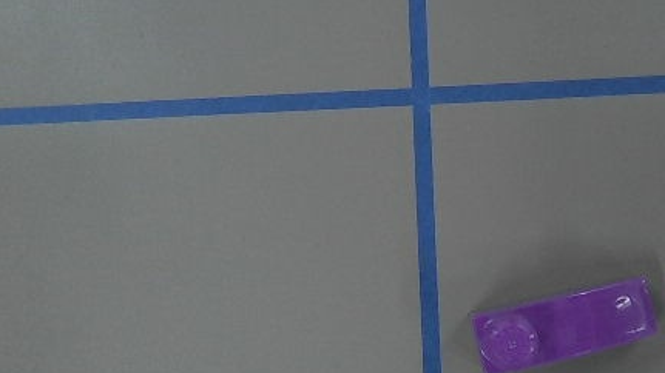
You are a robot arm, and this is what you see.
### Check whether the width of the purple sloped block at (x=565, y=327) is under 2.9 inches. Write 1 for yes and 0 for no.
1

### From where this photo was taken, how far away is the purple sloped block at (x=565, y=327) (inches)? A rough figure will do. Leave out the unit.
14

